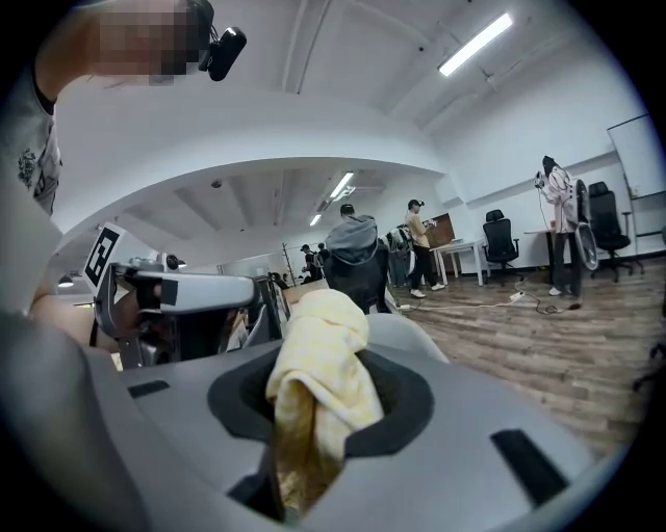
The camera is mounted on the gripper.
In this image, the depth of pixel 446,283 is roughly 2.4 metres.
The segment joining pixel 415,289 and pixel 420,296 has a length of 0.2 metres.
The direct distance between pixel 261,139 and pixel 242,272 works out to 3.8 metres.
